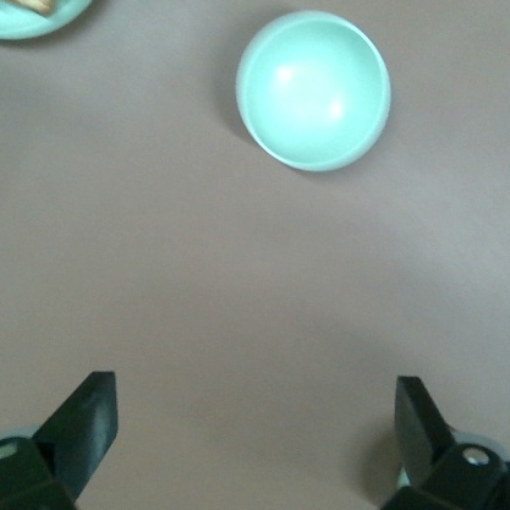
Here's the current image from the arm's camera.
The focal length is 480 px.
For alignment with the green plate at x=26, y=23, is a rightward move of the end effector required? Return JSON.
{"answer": false}
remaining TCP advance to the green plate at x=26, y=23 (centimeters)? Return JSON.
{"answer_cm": 28.5}
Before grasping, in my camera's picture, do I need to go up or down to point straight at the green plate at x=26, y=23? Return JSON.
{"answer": "up"}
